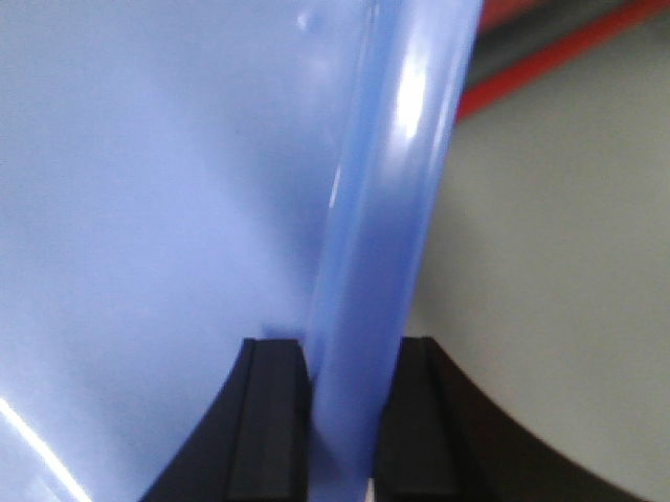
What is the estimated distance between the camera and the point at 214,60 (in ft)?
0.50

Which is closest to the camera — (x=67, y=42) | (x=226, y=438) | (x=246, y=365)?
(x=226, y=438)

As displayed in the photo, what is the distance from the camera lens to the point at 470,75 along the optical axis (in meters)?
0.29

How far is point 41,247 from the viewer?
0.510 ft

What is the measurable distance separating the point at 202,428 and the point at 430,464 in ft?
0.11

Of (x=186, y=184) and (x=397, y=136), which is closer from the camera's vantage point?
(x=397, y=136)

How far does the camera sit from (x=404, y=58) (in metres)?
0.10

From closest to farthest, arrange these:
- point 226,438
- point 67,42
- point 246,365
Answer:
point 226,438
point 246,365
point 67,42

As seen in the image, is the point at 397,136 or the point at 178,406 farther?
the point at 178,406

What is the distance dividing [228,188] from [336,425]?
8.6cm

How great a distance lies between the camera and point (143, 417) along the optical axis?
16.5 cm

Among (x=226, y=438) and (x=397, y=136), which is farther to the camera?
(x=397, y=136)

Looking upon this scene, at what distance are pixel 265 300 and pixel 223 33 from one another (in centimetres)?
8.4

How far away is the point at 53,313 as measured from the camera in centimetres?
15.6

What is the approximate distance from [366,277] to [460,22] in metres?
0.05

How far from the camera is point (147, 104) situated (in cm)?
15.4

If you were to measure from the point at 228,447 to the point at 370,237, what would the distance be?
4.4 cm

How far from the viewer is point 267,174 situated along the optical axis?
0.16 metres

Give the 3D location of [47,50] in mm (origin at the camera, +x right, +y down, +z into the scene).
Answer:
(-82, -52, 149)

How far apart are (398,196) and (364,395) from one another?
0.121 ft

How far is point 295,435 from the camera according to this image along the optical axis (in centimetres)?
8.0

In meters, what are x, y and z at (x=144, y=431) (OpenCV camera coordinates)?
(-0.060, 0.063, 0.166)

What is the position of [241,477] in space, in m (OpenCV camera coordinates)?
(-0.012, 0.033, 0.070)
